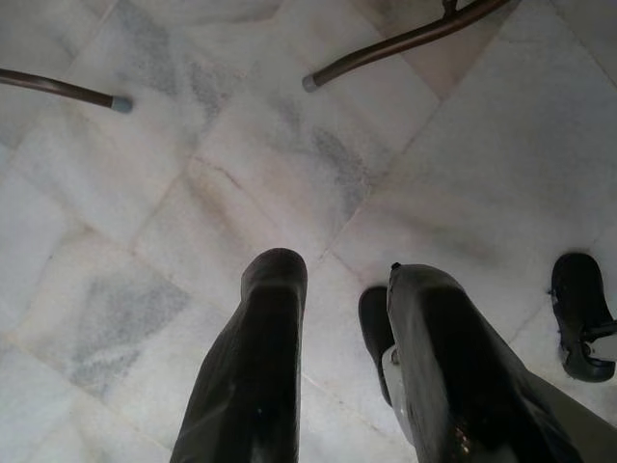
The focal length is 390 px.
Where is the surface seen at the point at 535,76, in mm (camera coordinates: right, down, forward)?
(363, -249, 636)

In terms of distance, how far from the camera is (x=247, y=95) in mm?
672

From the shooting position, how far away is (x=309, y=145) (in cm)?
66.3

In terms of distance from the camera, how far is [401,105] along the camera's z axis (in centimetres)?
65.0

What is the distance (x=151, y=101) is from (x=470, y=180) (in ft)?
1.84

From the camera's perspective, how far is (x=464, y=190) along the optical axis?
0.64 meters

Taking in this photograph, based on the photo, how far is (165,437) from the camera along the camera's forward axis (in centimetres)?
69.1

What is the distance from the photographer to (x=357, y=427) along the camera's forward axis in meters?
0.66

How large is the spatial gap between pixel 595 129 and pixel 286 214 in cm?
51.7

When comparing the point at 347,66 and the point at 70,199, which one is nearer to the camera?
the point at 347,66

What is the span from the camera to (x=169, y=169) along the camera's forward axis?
0.68 m

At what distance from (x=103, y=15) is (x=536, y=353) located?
3.097ft

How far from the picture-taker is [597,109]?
0.63m

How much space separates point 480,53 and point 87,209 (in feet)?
2.37

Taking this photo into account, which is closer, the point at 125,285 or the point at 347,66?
the point at 347,66

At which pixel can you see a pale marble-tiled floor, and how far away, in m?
(289, 165), 0.666 m

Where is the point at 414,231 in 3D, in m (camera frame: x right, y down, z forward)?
(0.168, 0.004, 0.650)
